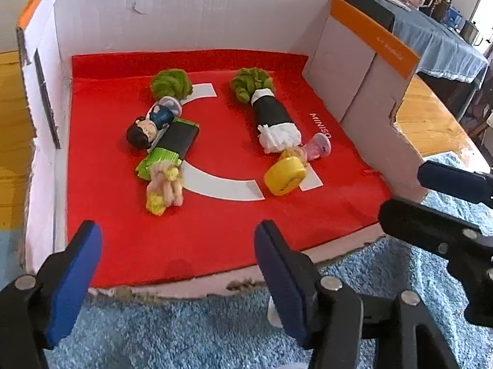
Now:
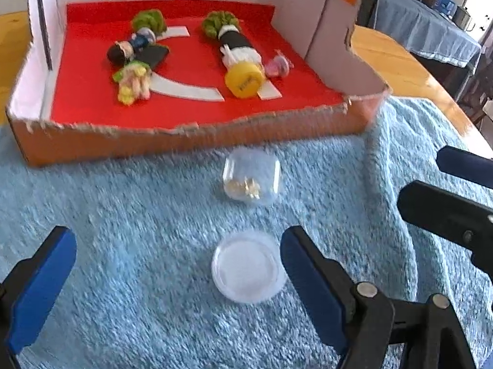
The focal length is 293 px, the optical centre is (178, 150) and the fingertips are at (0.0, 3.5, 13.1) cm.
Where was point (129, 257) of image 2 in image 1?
out of view
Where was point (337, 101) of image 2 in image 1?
[379, 192]
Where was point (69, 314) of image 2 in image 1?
out of view
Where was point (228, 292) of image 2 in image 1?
out of view
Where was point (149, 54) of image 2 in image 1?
[176, 137]
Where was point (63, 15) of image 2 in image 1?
[68, 70]
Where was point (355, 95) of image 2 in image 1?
[397, 180]
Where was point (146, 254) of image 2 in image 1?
out of view
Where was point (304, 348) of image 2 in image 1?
out of view
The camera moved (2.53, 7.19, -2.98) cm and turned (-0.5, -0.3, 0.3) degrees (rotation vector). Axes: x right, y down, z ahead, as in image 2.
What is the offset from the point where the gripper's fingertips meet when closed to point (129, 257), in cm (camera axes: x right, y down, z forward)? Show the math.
In image 1: out of view, so can't triangulate
Depth ≈ 14.4 cm
Right of the camera ≈ -2.6 cm
Down from the camera ≈ 5.6 cm
From the fingertips = (right, down, depth) - fingertips = (-2.6, 5.6, 14.4) - (0.0, 3.5, 13.1) = (-2.6, 2.1, 1.3) cm
Would the fingertips close on that exact spot? no
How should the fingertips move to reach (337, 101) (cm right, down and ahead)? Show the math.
In image 1: (379, 192)
Lens distortion: too large to triangulate
Depth ≈ 23.7 cm
Right of the camera ≈ 14.6 cm
Down from the camera ≈ -4.4 cm
From the fingertips = (right, down, depth) - fingertips = (14.6, -4.4, 23.7) - (0.0, 3.5, 13.1) = (14.6, -7.9, 10.6) cm
Would the fingertips close on that exact spot? no
